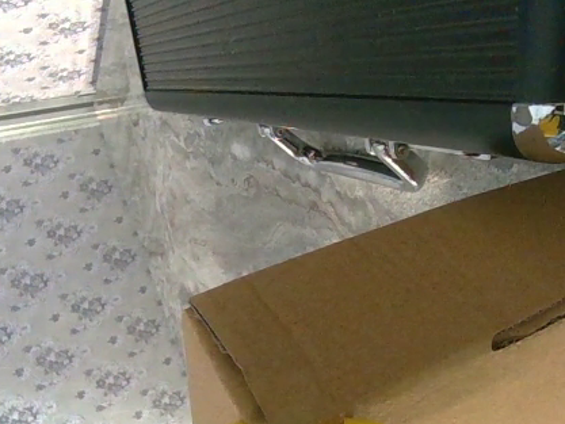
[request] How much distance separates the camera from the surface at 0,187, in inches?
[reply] 30.9 in
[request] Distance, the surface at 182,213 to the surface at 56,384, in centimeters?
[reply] 35.5 cm
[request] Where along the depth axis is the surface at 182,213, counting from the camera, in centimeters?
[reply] 57.2 cm
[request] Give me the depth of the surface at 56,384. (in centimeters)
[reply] 73.0 cm
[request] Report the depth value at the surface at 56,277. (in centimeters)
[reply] 77.5 cm
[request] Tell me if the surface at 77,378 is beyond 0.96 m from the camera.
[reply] no
